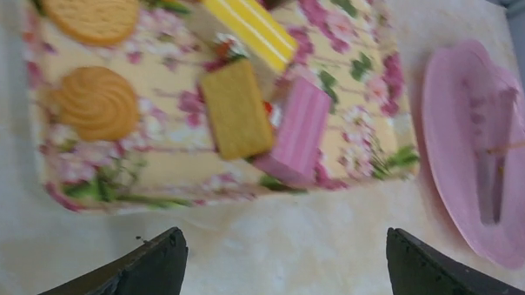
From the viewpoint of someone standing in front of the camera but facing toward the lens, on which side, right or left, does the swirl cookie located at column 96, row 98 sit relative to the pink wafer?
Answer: right
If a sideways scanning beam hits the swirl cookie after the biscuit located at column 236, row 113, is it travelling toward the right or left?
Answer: left
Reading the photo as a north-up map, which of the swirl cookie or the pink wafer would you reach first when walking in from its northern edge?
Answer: the swirl cookie
